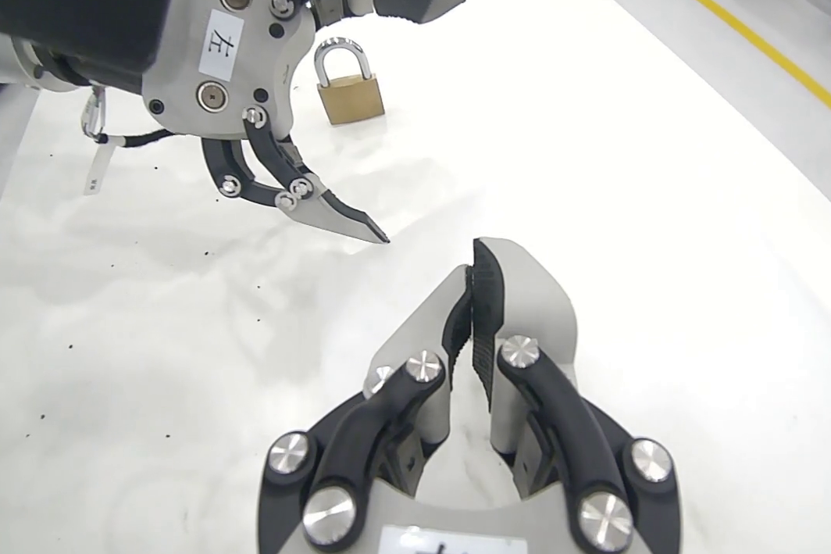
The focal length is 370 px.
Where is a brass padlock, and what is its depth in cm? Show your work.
Location: (349, 97)
Edge pixels: (318, 86), (371, 72)
Span in pixels = sqrt((371 - 318)^2 + (86 - 72)^2) = 55 px
True span ≈ 4.1 cm
Distance = focal length * true span / span in pixels = 370 * 4.1 / 55 = 27.6 cm
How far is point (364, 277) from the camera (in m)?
0.222
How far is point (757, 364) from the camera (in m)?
0.189
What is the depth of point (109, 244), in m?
0.243
